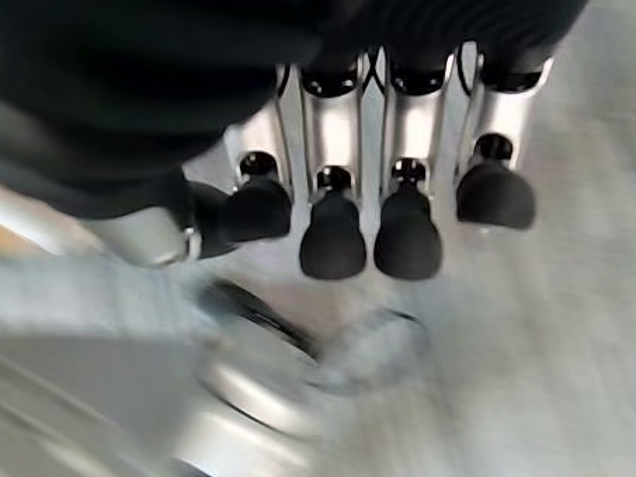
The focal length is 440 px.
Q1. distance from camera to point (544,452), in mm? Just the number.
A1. 580

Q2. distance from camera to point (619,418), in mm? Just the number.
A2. 568

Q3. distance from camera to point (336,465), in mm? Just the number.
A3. 623

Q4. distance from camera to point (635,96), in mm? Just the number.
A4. 623

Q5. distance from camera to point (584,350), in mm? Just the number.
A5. 587

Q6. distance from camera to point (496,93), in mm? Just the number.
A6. 107

